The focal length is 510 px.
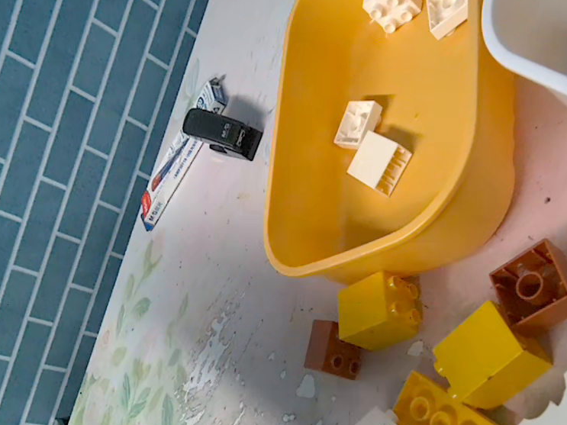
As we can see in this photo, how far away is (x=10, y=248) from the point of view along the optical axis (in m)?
0.748

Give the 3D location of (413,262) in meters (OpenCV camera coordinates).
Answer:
(0.075, 0.029, 0.295)

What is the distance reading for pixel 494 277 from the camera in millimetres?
259

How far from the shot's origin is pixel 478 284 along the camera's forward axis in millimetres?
291

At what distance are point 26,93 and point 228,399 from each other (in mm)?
526

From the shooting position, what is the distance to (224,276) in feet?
1.715

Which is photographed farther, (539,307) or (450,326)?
(450,326)

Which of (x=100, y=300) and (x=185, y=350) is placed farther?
(x=100, y=300)

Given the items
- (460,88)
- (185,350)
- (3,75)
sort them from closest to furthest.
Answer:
(460,88) < (185,350) < (3,75)

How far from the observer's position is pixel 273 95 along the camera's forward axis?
56.8 centimetres

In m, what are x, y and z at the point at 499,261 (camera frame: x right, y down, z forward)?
(0.122, 0.027, 0.286)

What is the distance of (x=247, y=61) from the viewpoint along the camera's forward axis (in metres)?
0.652

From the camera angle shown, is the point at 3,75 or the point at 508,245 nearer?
the point at 508,245

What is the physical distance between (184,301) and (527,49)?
0.413 meters

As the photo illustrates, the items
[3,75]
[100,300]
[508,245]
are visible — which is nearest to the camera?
[508,245]

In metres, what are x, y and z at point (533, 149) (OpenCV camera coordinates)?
(0.141, -0.030, 0.298)

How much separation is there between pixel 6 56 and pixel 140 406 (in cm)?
47.0

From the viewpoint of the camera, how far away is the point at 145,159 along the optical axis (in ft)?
2.765

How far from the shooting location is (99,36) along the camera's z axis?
80.0 centimetres

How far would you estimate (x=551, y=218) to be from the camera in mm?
273

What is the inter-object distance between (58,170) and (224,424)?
49.3 centimetres

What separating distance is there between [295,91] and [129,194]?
48.7cm

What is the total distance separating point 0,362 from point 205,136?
0.471 meters
